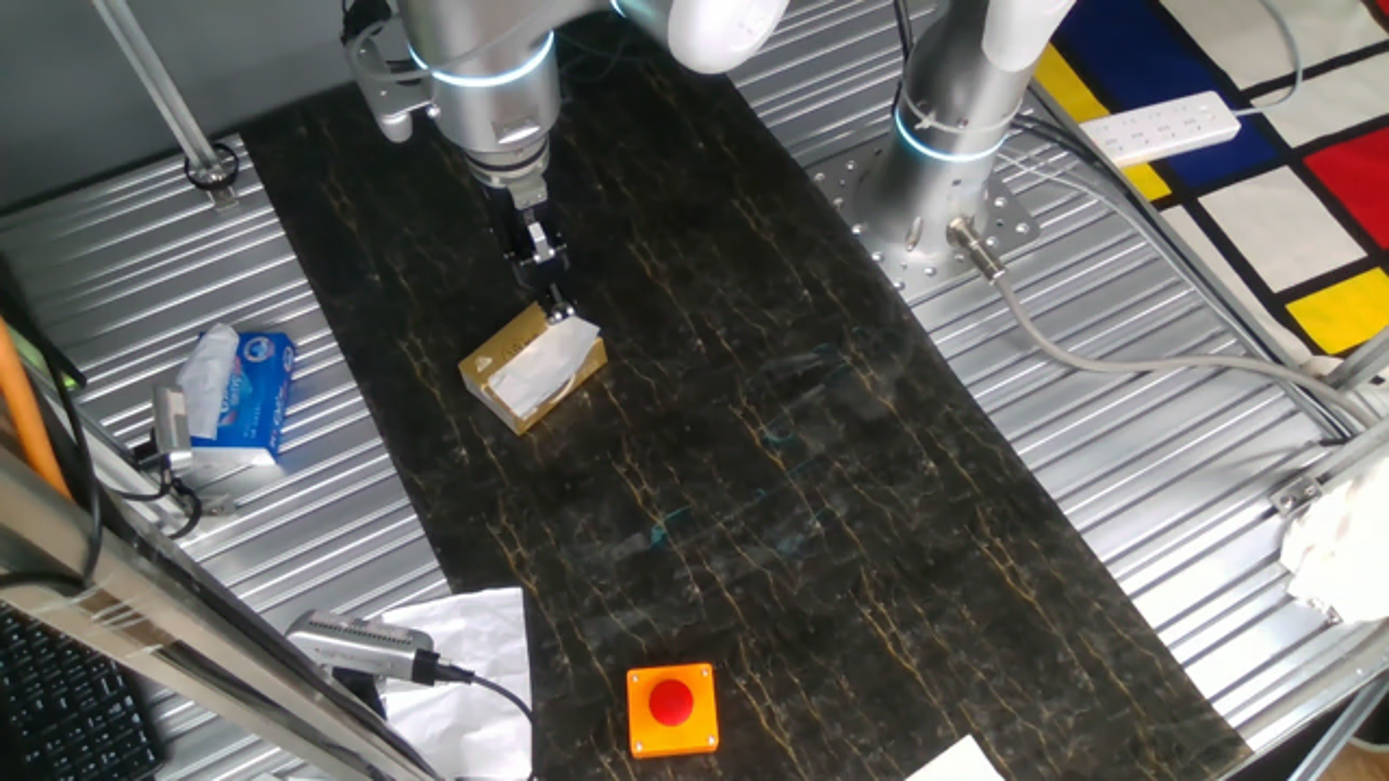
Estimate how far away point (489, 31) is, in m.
0.64
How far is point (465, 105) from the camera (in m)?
0.70
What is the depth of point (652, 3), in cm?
62.7
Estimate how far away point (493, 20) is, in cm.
63.7
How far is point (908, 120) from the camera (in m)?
1.08
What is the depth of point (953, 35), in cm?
96.1
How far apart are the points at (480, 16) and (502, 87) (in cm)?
6.8
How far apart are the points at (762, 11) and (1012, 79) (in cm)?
44.1
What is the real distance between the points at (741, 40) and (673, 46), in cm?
4.4
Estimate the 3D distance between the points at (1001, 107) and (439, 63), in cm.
60.0
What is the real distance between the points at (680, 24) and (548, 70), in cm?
14.0
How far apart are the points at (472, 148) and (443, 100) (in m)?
0.04
